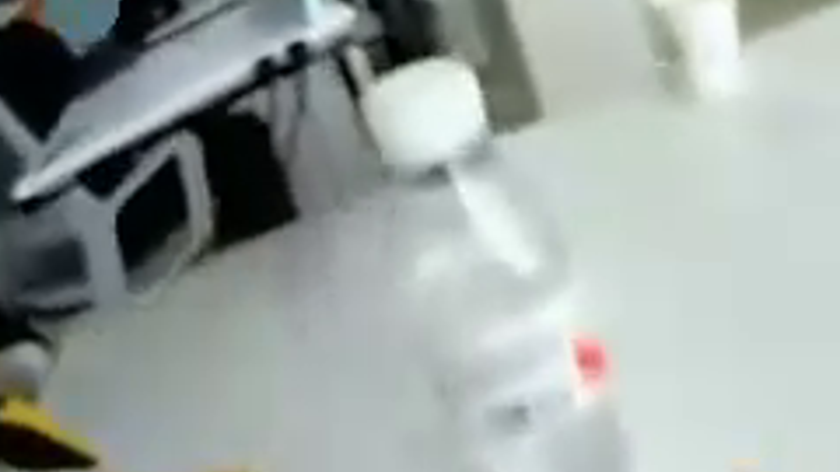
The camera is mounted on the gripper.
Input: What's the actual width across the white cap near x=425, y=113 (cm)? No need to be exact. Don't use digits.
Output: three centimetres
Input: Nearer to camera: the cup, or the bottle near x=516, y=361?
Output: the bottle
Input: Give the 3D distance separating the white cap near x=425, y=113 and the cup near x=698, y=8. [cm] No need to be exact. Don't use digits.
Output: forty centimetres
